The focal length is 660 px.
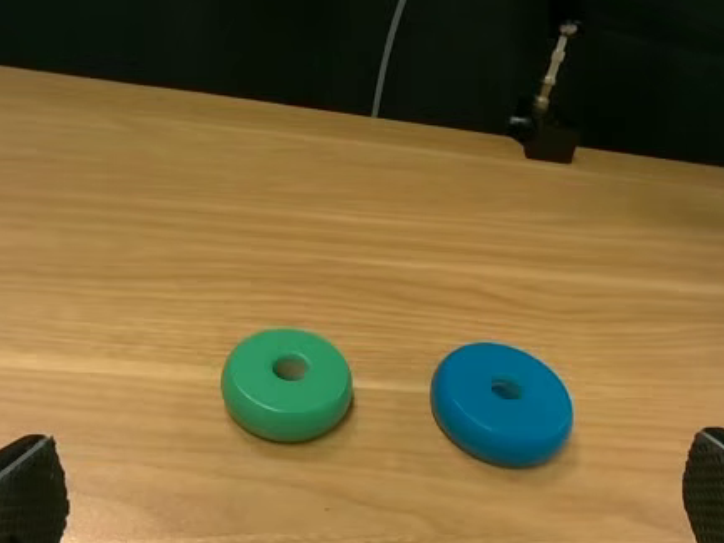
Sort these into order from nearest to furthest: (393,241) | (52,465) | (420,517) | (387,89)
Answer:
(52,465)
(420,517)
(393,241)
(387,89)

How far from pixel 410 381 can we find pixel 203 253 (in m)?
0.145

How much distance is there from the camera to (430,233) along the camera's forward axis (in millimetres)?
452

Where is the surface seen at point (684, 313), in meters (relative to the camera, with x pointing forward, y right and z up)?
(0.430, 0.212, -0.027)

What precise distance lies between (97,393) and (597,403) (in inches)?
9.54

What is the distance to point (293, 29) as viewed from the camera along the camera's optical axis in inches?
25.65

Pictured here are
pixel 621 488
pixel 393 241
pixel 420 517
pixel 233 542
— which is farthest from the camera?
pixel 393 241

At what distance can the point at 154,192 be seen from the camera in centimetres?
42.8

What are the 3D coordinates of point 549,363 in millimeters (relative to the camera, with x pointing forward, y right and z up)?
(360, 102, -50)

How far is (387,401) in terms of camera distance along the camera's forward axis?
1.026ft

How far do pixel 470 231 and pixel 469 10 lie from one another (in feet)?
1.022

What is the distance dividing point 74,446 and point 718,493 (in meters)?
0.244

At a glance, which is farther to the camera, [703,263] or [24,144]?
[703,263]

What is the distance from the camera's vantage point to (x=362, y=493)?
10.58 inches

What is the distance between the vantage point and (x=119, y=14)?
624mm

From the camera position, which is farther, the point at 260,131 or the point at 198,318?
the point at 260,131

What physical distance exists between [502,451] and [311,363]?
0.091m

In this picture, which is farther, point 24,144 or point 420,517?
point 24,144

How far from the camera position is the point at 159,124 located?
0.513m

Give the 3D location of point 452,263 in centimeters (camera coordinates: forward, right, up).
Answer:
(42.6, 5.9, 0.6)

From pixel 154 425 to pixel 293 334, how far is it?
73mm

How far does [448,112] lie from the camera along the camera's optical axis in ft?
2.369

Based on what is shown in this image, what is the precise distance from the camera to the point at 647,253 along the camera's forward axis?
0.490 meters
